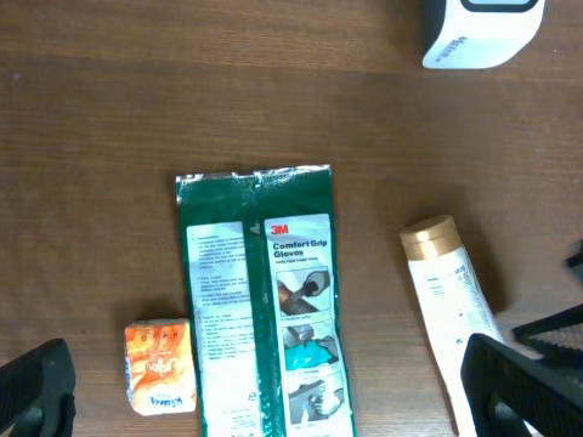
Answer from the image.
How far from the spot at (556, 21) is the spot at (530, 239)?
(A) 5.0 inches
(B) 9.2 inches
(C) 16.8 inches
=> (B)
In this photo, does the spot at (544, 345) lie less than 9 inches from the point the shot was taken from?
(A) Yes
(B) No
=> (B)
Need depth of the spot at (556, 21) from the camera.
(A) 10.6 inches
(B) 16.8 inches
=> (B)
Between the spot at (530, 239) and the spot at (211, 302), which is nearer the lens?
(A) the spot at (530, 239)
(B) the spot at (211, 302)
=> (B)
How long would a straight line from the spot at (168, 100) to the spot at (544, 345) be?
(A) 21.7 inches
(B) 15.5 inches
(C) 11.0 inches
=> (B)
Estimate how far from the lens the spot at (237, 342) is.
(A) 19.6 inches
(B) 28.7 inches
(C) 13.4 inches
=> (C)
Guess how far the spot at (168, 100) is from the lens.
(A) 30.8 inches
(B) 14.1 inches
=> (B)
